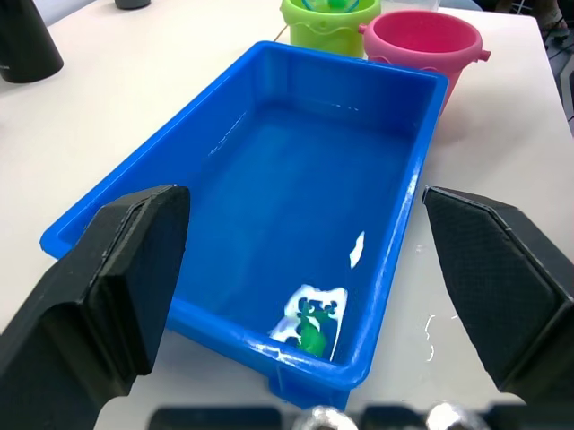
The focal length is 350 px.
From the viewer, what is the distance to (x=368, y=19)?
14.94 inches

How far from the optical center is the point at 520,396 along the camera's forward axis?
6.4 cm

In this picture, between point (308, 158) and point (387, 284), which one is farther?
point (308, 158)

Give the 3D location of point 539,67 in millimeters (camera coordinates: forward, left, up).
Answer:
(489, -360, 208)

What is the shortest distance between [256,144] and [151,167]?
129mm

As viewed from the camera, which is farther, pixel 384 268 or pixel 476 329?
pixel 384 268

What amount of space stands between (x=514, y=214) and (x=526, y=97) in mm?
469

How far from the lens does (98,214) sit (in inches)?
2.71

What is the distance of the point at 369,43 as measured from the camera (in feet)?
1.134

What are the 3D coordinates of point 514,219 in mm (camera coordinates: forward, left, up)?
(70, -46, -1)

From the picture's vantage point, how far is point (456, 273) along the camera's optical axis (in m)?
0.084

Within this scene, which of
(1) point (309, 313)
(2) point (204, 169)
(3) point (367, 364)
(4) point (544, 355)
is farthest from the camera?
(2) point (204, 169)

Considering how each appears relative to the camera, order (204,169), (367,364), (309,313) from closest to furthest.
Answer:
1. (367,364)
2. (309,313)
3. (204,169)

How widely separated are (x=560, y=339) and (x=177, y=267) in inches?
3.21

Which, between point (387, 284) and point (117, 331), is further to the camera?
point (387, 284)

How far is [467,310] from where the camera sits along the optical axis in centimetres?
8.0

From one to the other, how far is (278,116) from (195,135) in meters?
0.124

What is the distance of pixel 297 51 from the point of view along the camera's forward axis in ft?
1.154

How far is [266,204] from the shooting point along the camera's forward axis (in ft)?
0.988

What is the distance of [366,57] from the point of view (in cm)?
41.4

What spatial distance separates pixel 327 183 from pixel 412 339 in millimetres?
148

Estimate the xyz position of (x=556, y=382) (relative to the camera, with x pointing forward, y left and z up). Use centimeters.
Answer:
(5.9, -4.7, -2.9)

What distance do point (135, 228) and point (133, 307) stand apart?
15mm
